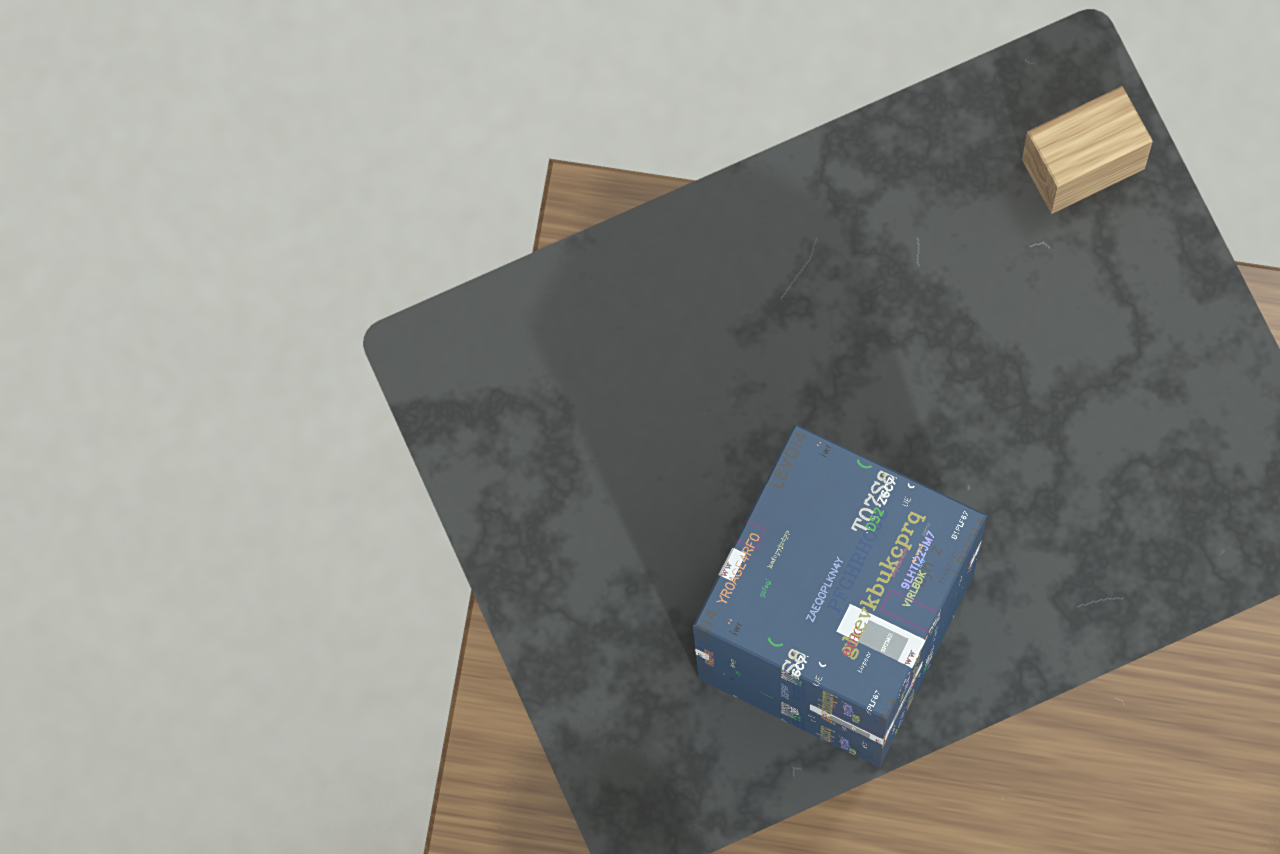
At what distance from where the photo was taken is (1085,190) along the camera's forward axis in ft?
4.789

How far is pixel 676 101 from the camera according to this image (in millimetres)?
2262

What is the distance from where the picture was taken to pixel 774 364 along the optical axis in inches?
57.43

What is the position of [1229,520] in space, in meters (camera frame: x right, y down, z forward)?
(0.211, 0.033, 1.439)

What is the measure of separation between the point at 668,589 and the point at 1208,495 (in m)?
0.197

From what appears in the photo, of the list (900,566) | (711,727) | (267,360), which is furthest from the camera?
(267,360)

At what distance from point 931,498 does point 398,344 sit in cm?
22.9

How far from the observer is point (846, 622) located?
1333 millimetres

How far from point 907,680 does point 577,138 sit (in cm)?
96.1

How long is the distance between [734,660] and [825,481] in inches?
2.73

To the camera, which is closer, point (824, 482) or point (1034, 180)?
point (824, 482)

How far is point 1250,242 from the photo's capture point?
223.0 centimetres

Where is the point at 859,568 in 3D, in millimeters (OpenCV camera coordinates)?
(73, 47, 1338)

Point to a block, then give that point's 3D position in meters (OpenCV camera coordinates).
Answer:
(1086, 149), at (0.160, -0.099, 1.439)

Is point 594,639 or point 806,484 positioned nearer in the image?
point 806,484

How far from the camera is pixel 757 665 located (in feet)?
4.420

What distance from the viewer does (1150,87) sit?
2254 mm

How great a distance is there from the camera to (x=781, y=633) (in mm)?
1333
